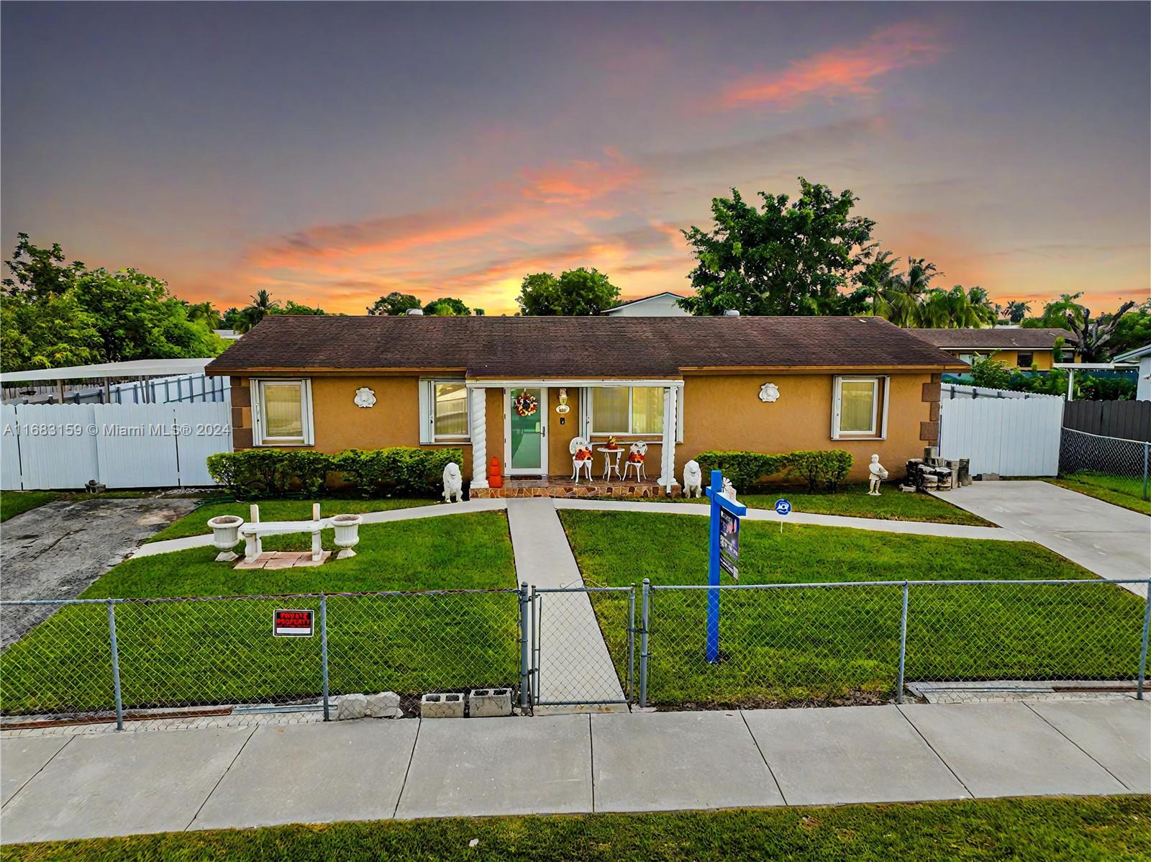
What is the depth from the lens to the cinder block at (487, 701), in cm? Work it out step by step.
Opposite edges: (467, 704), (512, 702)
Real size across the view ≈ 40.8 cm
Size in pixels = √((512 − 467)² + (704 − 702)²) = 45 px
Focal length ≈ 630 px
Depth = focal length × real size / size in pixels = 630 × 40.8 / 45 = 571.2 cm
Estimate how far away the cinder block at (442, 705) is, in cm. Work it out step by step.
Opposite edges: (419, 705), (465, 704)
Real size across the view ≈ 40.9 cm
Size in pixels = √((465 − 419)² + (705 − 704)²) = 46 px
Depth = focal length × real size / size in pixels = 630 × 40.9 / 46 = 560.2 cm
